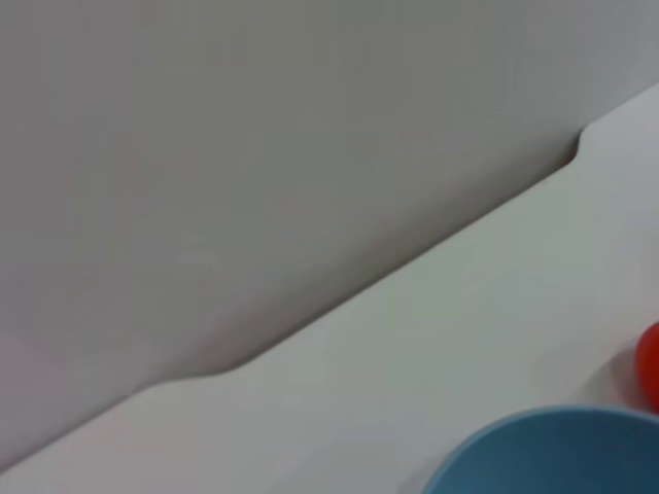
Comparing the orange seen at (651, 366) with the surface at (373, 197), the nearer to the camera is the orange seen at (651, 366).
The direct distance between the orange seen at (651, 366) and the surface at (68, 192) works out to 30.1 centimetres.
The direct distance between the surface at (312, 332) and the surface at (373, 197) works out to 9.7 centimetres.
